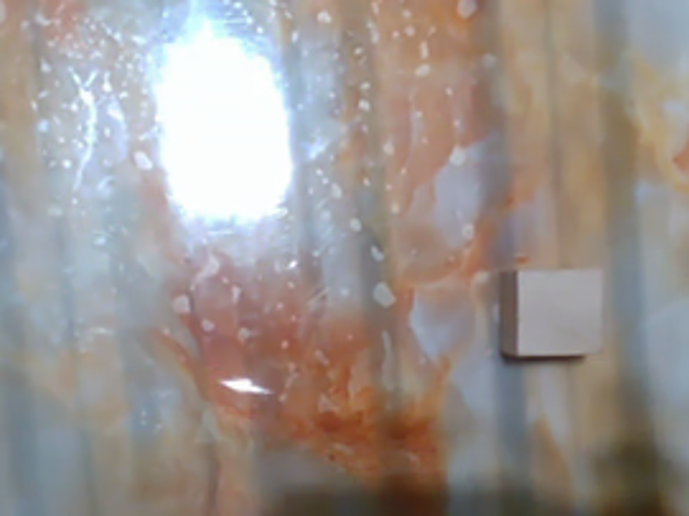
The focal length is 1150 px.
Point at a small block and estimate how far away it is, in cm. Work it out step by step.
Location: (552, 298)
Edges: (502, 313), (603, 313)
Span in the image = 603 - 502 = 101 px
True span ≈ 3.4 cm
Depth = focal length × true span / span in the image = 1150 × 3.4 / 101 = 38.7 cm
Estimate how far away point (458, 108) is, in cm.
41.3
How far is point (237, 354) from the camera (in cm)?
42.2
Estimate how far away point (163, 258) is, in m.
0.42
